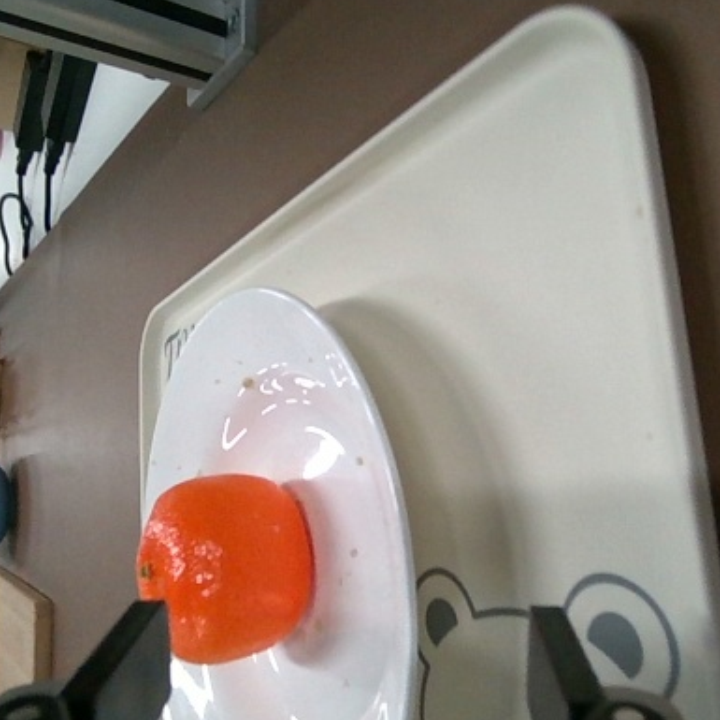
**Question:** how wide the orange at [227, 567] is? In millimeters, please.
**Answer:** 64

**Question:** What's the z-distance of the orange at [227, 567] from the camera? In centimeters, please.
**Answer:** 23.6

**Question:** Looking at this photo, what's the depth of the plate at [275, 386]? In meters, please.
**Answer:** 0.259

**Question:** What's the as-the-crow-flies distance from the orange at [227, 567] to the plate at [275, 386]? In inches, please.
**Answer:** 2.5

